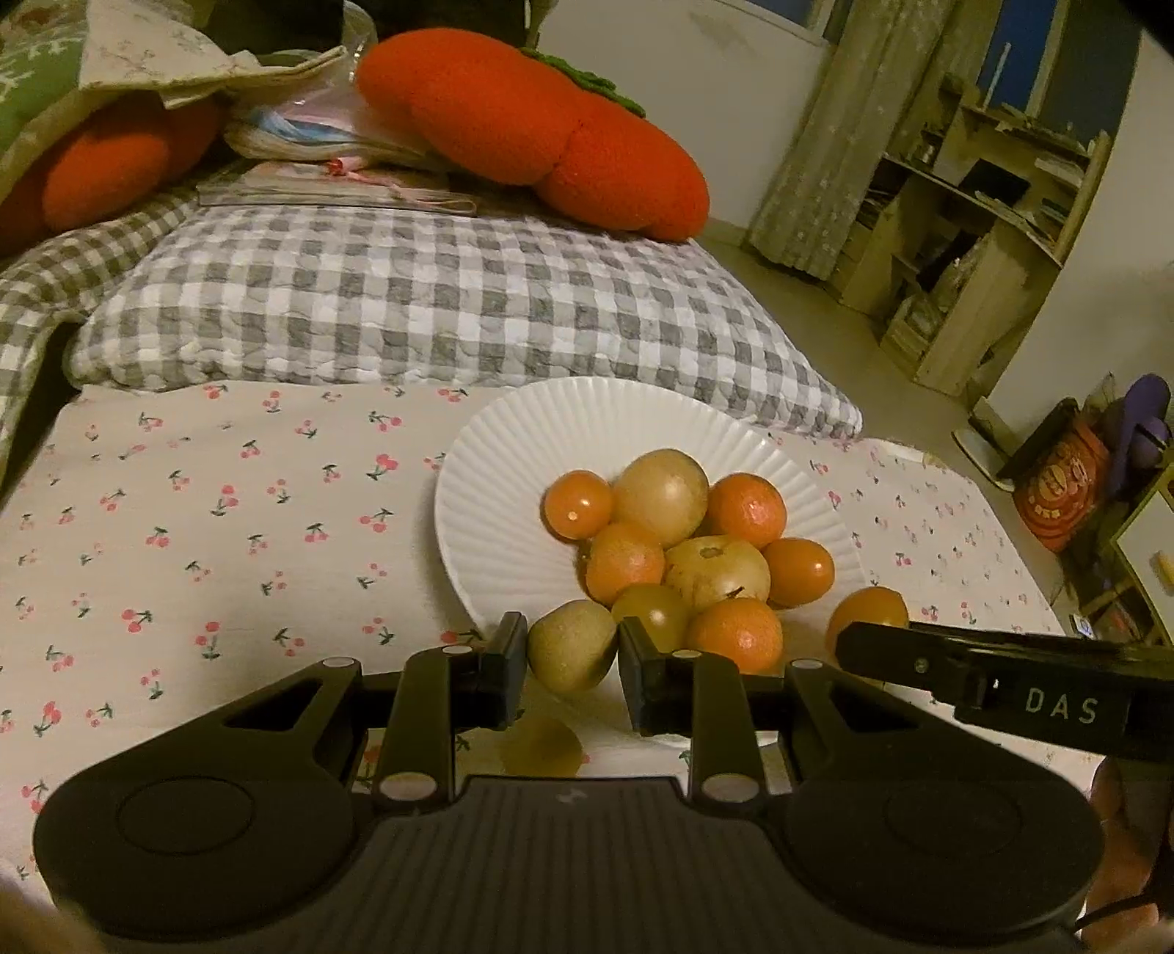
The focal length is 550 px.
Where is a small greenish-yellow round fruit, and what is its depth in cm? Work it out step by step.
Position in the image: (573, 655)
Edges: (565, 604), (582, 691)
Size in pixels = √((582 − 565)² + (691 − 604)²) = 89 px
True size ≈ 2.4 cm
Depth = focal length × true size / size in pixels = 550 × 2.4 / 89 = 14.8 cm
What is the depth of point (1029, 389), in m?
1.374
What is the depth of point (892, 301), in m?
1.993
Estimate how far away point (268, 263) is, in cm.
28.3
